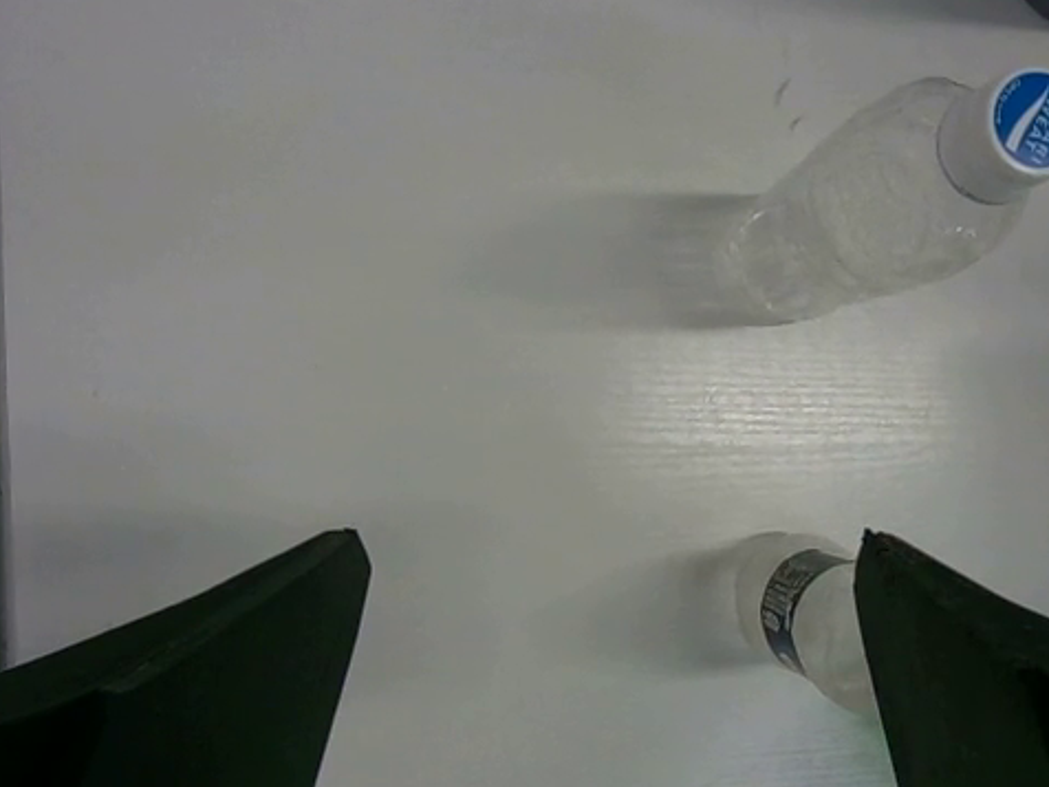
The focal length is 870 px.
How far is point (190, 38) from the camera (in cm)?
37.7
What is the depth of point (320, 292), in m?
0.387
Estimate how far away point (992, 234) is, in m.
0.259
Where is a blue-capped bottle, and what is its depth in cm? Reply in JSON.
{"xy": [913, 190], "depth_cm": 25.2}
